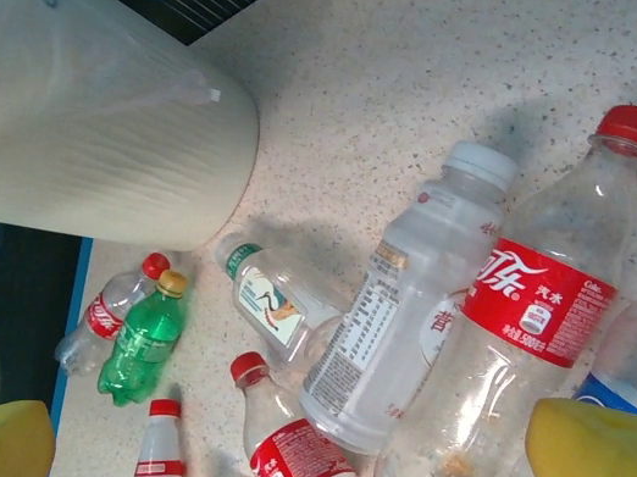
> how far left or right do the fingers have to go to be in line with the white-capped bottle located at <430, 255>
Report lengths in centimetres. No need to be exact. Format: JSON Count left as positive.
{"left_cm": -8}
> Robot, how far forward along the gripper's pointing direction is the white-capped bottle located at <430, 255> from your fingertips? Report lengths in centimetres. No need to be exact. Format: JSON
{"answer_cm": 17}
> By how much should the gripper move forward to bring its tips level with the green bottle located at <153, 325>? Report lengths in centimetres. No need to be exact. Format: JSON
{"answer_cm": 35}
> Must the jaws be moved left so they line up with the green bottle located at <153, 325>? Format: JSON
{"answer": true}
